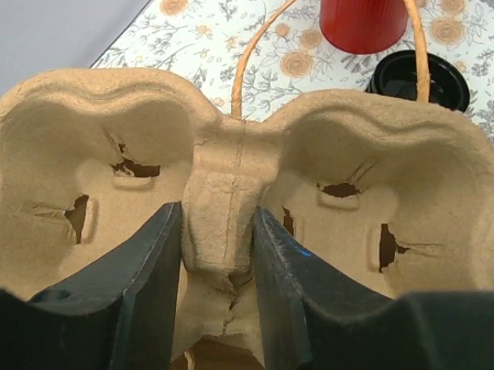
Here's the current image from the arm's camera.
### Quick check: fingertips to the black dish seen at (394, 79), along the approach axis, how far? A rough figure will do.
10 inches.

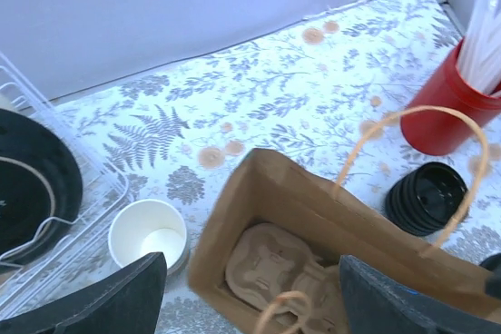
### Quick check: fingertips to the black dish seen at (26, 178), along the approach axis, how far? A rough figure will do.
8 inches.

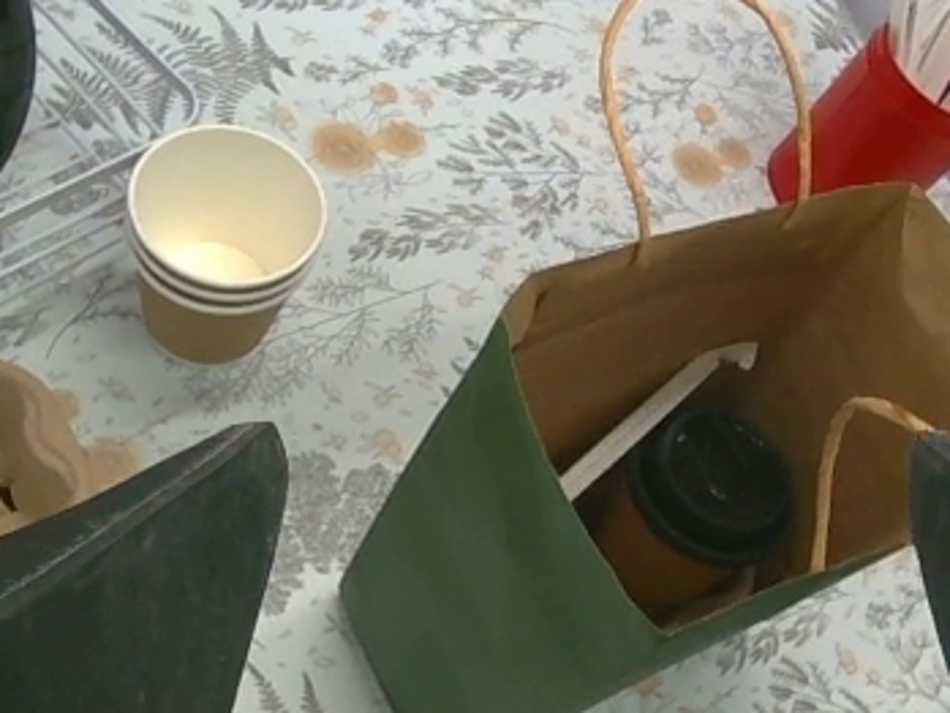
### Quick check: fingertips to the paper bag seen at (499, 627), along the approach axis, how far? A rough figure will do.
3 inches.

